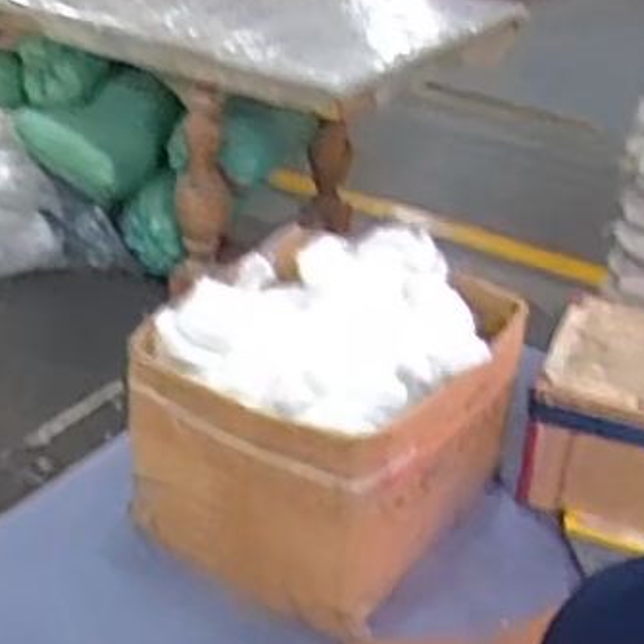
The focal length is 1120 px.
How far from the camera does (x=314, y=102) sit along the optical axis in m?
2.51

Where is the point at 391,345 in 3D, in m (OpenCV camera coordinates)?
(0.058, 0.019, 0.931)

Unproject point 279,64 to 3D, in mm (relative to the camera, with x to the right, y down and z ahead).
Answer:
(-90, -549, 2373)

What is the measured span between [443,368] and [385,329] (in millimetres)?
64

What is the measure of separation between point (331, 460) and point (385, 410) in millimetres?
63

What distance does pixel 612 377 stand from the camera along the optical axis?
3.515 feet

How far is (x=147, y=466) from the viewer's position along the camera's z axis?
983 mm

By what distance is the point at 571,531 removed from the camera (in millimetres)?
1076

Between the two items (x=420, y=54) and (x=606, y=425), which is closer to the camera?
(x=606, y=425)

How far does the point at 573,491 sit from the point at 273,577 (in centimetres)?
32.5

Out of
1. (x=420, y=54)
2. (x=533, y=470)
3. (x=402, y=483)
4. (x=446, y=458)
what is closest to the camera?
(x=402, y=483)

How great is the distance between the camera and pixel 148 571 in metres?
1.03

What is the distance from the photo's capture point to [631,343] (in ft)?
3.71

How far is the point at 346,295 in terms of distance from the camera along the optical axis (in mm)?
976

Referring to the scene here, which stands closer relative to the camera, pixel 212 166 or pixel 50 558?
pixel 50 558

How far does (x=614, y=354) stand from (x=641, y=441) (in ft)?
0.39

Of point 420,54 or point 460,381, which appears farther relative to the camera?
point 420,54

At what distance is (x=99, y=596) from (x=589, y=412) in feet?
1.56

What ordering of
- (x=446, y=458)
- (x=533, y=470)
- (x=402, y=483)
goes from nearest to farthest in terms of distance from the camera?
(x=402, y=483)
(x=446, y=458)
(x=533, y=470)

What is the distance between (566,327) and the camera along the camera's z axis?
1130 mm

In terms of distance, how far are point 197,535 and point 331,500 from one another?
0.499 ft

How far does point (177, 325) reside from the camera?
3.115 ft

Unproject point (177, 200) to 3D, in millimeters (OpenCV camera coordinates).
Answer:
(-381, -320, 2955)
